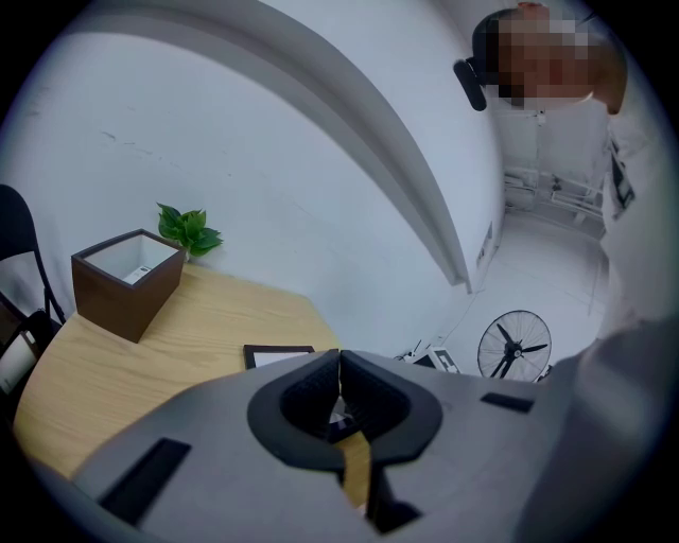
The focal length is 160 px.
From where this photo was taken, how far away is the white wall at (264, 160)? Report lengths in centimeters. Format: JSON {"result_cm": 42.7}
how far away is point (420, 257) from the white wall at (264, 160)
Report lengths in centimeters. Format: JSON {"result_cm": 109.7}
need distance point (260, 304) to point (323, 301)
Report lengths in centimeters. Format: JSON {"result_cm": 35.4}
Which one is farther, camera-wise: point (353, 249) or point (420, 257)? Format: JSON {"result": "point (420, 257)"}
